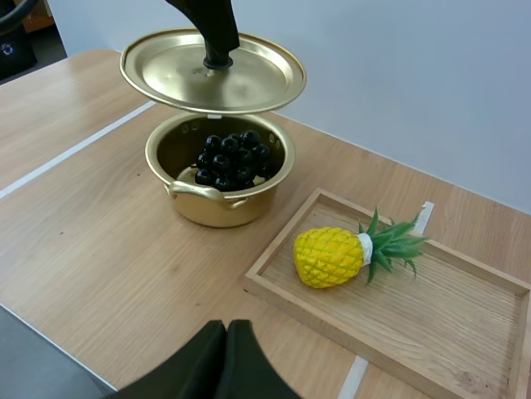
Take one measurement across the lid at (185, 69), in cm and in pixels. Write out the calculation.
Actual span ≈ 16.8 cm
Edge pixels: (120, 64), (305, 79)
Apparent span = √((305 - 120)² + (79 - 64)²) = 186 px
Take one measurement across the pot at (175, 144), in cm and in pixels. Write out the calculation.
Actual span ≈ 14.5 cm
Edge pixels: (152, 169), (289, 172)
Apparent span = √((289 - 152)² + (172 - 169)²) = 137 px
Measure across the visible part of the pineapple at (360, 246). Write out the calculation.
Actual span ≈ 13.1 cm
Edge pixels: (294, 255), (427, 238)
Apparent span = √((427 - 294)² + (255 - 238)²) = 134 px
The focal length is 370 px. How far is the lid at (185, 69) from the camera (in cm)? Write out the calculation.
Depth = focal length · actual span / apparent span = 370 · 16.8 / 186 = 33.4 cm
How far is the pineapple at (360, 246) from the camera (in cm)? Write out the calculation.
Depth = focal length · actual span / apparent span = 370 · 13.1 / 134 = 36.2 cm
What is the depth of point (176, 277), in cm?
38.8
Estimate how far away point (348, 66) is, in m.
0.50
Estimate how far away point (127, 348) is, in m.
0.33
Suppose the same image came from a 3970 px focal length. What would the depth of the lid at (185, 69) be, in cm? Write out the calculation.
Depth = focal length · actual span / apparent span = 3970 · 16.8 / 186 = 358.6 cm
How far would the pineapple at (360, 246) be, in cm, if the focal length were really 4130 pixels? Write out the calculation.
Depth = focal length · actual span / apparent span = 4130 · 13.1 / 134 = 403.8 cm
